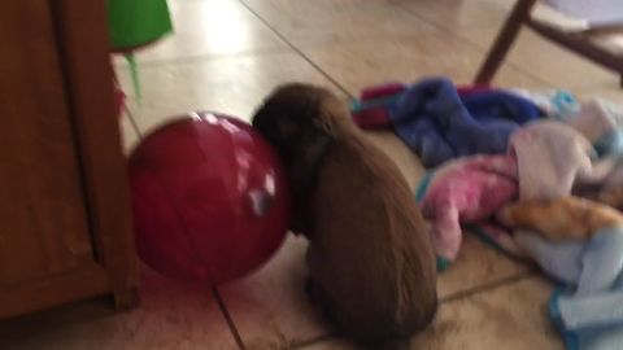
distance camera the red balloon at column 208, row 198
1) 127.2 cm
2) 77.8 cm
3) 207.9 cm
1)
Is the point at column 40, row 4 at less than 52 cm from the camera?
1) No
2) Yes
1)
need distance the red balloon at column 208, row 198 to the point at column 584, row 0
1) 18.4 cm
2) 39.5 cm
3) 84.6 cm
3)
